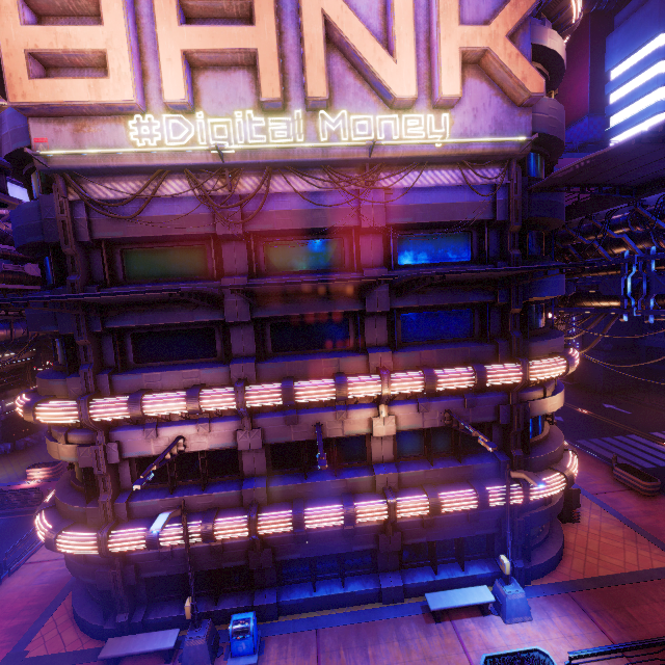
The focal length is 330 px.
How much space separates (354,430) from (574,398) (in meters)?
34.6

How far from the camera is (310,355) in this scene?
40.9ft

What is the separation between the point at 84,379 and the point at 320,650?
12.5 metres

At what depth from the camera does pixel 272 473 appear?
42.7ft

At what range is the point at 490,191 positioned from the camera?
1216cm

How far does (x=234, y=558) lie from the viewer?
1264cm

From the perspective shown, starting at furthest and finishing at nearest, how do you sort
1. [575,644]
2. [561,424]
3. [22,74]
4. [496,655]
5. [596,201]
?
[561,424] > [596,201] > [575,644] > [496,655] > [22,74]

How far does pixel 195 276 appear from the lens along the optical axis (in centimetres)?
1206

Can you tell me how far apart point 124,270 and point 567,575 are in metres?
21.5

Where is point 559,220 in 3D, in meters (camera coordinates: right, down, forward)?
(9.12, -4.49, 13.35)

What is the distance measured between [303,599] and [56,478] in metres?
23.4

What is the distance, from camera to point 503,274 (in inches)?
432

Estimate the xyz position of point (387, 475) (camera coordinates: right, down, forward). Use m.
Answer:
(2.09, 5.46, 12.71)

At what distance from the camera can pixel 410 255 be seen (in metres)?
12.8

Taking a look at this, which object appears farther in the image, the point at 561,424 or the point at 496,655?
the point at 561,424

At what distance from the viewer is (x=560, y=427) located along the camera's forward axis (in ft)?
94.8

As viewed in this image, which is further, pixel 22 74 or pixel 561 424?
pixel 561 424

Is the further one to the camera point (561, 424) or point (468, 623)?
point (561, 424)

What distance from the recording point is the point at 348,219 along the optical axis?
11.8 m

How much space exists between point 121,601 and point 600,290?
78.3 feet

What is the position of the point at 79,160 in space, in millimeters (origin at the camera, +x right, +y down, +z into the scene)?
(-7550, -5131, 9922)

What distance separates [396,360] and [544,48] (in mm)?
12547

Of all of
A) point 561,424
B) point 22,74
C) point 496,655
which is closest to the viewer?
point 22,74
